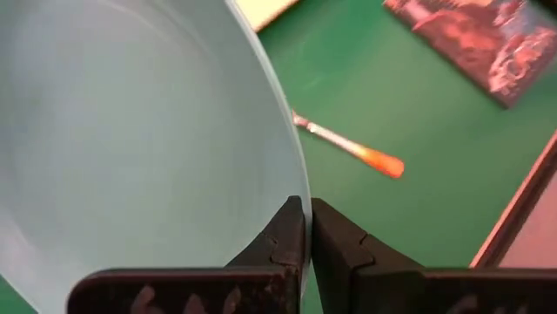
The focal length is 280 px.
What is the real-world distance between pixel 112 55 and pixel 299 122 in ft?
0.747

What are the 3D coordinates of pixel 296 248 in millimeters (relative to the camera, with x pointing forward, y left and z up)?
(66, -4, -21)

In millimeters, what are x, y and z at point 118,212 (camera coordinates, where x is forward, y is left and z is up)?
(152, 88, -28)

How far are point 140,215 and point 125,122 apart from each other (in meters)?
0.049

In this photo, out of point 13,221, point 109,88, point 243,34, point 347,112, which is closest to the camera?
point 243,34

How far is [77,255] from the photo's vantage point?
0.165 metres

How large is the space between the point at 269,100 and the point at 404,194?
269 mm

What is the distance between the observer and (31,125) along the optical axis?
0.482 ft

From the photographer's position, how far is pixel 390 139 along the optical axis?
339 millimetres

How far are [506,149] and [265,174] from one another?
0.373 m

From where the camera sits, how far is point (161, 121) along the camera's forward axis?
0.132 m

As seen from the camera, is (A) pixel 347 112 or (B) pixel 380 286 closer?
(B) pixel 380 286

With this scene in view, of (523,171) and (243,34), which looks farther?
(523,171)

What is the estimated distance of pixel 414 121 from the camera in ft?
1.140

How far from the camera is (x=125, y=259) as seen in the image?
158 mm

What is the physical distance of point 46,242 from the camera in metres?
0.165

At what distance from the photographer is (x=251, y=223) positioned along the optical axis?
13.3 cm

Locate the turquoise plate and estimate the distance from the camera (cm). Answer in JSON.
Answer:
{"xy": [149, 131], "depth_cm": 13.4}
